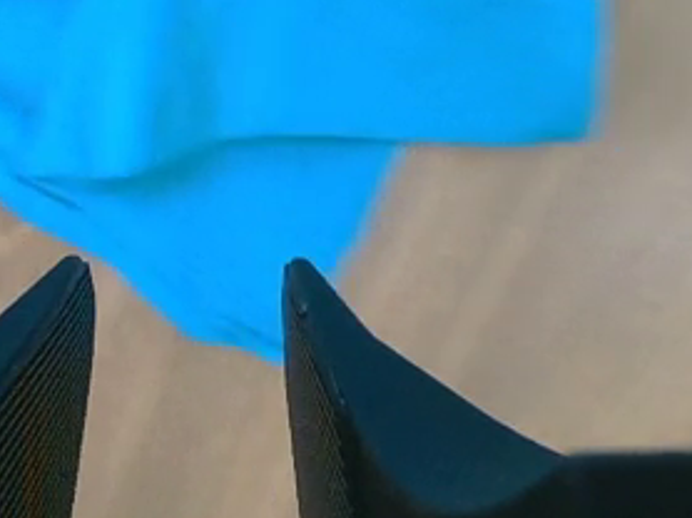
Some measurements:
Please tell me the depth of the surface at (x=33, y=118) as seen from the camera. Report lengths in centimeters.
~25.3 cm

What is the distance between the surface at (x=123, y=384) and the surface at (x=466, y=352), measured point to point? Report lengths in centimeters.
~10.0 cm

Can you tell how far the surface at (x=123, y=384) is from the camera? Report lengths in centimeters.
~28.7 cm

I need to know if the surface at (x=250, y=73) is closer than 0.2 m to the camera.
No

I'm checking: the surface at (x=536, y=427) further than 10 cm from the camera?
Yes

